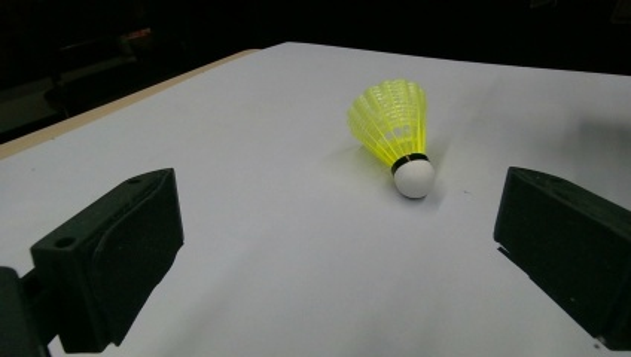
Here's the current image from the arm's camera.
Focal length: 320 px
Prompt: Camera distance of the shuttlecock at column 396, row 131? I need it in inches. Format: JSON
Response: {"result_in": 8.9}

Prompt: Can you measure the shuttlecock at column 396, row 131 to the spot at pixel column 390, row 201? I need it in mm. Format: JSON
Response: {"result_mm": 49}

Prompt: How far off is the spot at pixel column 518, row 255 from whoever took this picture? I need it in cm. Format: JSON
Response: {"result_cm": 6.9}

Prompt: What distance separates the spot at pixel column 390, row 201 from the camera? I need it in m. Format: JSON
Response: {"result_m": 0.223}

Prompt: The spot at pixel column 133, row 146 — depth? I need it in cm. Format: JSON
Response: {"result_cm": 30.6}

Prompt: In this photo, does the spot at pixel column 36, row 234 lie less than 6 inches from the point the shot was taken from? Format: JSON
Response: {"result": false}

